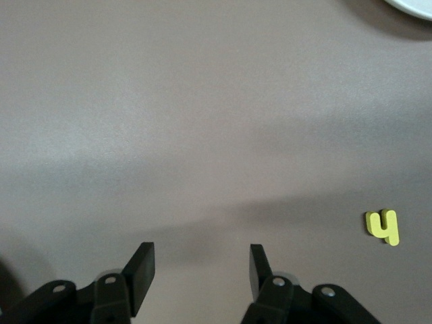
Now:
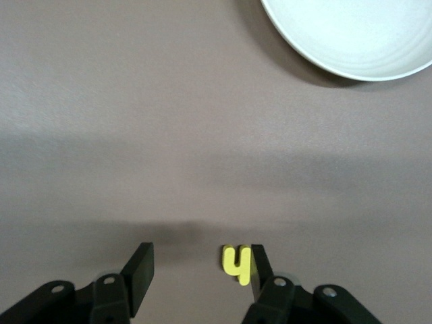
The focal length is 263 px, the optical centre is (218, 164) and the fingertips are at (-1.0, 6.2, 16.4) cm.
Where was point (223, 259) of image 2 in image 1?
[369, 224]
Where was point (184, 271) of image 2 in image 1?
[334, 241]
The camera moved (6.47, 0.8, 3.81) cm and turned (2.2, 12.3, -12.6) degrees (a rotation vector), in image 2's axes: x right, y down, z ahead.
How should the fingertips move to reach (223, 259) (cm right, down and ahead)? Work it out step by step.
In image 1: (369, 224)
Lens distortion: small
Corrected for the turn = (369, 224) rotated by (-2.2, -12.3, 12.6) degrees = (287, 252)
Disparity in x = 287 - 223 = 64 px
Pixels from centre = 287 - 218 = 69 px
Depth = (focal length × move right - pixels from centre × move ahead) / disparity = (263 × 6.47 - 69 × 3.81) / 64 = (1701.61 - 262.89) / 64 = 1438.72 / 64 = 22.5 cm
Right of the camera = (x - centre x) × depth / focal length = (223 - 218) × 22.5 / 263 = 0.4 cm
Down from the camera = (y - centre y) × depth / focal length = (259 - 164) × 22.5 / 263 = 8.1 cm
From the fingertips = (right, down, depth) - fingertips = (0.4, 8.1, 22.5) - (-1.0, 6.2, 16.4) = (1.4, 1.9, 6.1) cm
Between the fingers? no
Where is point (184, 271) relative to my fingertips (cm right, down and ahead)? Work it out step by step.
In image 1: (334, 241)
Lens distortion: small
Corrected for the turn = (334, 241) rotated by (-2.2, -12.3, 12.6) degrees = (254, 263)
Disparity in x = 254 - 184 = 70 px
Pixels from centre = 254 - 218 = 36 px
Depth = (focal length × move right - pixels from centre × move ahead) / disparity = (263 × 6.47 - 36 × 3.81) / 70 = (1701.61 - 137.16) / 70 = 1564.45 / 70 = 22.3 cm
Right of the camera = (x - centre x) × depth / focal length = (184 - 218) × 22.3 / 263 = -2.9 cm
Down from the camera = (y - centre y) × depth / focal length = (271 - 164) × 22.3 / 263 = 9.1 cm
From the fingertips = (right, down, depth) - fingertips = (-2.9, 9.1, 22.3) - (-1.0, 6.2, 16.4) = (-1.9, 2.9, 5.9) cm
Between the fingers? no
